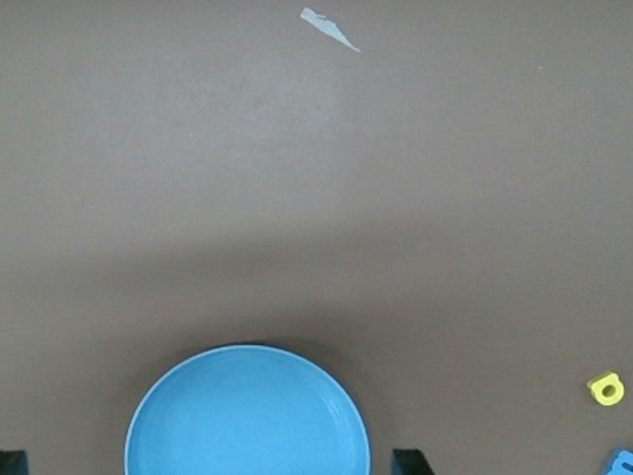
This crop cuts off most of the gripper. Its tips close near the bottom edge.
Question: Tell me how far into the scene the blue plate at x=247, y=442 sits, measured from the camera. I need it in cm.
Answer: 52

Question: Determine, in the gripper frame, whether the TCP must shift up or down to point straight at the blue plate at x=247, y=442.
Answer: down

